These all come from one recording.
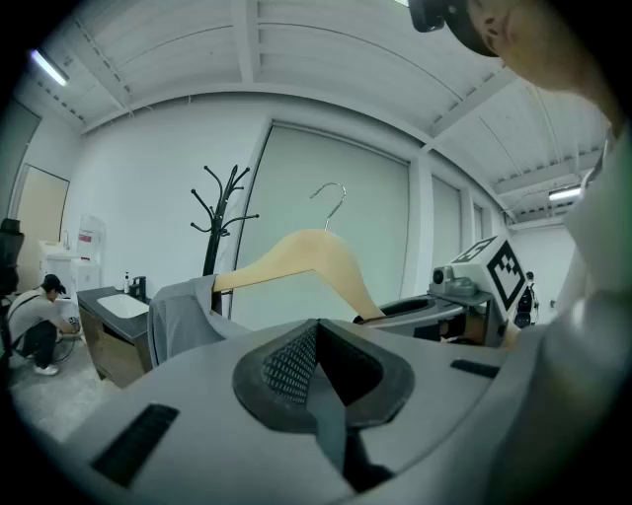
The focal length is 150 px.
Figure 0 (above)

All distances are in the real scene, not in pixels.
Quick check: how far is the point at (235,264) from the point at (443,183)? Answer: around 8.8 feet
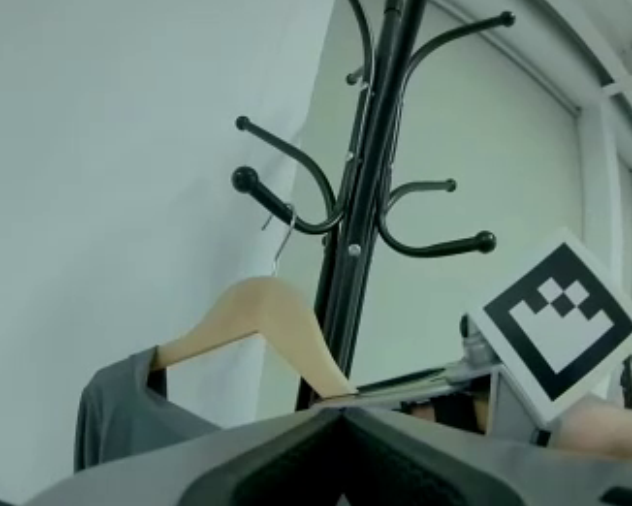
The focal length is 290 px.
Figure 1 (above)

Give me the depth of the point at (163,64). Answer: around 1.6 feet
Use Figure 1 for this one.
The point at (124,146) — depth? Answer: around 1.6 feet
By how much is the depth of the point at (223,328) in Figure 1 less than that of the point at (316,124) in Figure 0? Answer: 3.2 feet
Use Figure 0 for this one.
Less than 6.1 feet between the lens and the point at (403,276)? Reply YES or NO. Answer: YES
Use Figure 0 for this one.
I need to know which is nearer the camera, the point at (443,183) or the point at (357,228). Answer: the point at (357,228)
